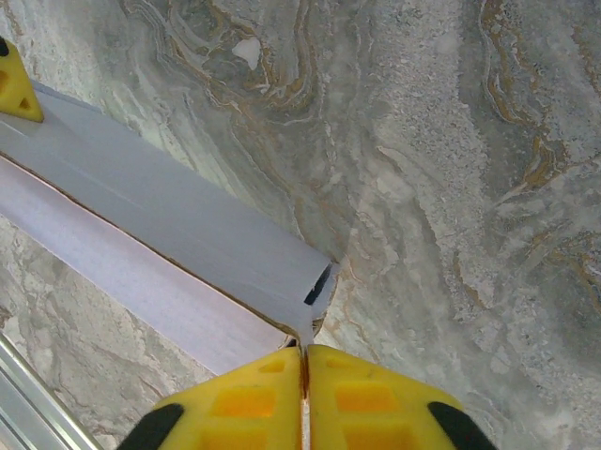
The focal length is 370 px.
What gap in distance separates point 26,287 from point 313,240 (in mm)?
231

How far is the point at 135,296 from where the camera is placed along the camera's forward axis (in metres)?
0.114

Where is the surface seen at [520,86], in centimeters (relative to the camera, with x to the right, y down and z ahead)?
(13.0, -8.3, 21.6)

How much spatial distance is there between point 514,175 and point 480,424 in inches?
6.07

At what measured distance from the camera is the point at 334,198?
0.238m

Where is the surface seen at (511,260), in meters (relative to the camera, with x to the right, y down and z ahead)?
(0.126, 0.021, 0.219)

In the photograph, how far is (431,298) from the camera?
9.00 inches

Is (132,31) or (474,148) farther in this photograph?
(132,31)

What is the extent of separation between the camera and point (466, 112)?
0.729 ft

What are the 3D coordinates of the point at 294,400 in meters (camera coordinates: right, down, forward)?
(-0.001, 0.032, 0.066)

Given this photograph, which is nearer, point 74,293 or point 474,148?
point 474,148

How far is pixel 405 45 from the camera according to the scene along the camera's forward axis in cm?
22.8

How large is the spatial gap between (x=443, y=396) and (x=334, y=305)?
0.572ft

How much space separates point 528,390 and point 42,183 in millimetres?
269

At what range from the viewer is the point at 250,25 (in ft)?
0.807

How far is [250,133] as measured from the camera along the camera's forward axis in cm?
24.8

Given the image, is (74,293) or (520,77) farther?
(74,293)

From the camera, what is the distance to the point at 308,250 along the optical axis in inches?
9.04

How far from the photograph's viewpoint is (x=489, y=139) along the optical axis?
0.722ft

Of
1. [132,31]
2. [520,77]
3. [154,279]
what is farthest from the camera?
[132,31]

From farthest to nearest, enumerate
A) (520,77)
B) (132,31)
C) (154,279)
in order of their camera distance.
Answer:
(132,31), (520,77), (154,279)

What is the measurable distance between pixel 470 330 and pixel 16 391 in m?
0.342

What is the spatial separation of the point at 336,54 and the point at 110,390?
0.290m
